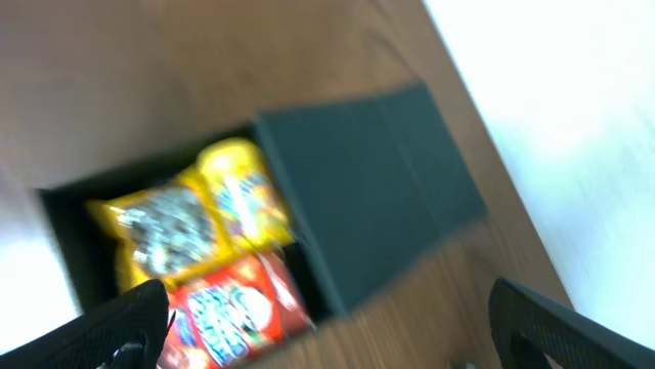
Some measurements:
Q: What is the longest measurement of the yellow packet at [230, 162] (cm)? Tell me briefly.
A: Physically, the yellow packet at [230, 162] is about 11 cm in length.
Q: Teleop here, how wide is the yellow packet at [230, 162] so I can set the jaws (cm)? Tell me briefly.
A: For the yellow packet at [230, 162], the width is 5 cm.
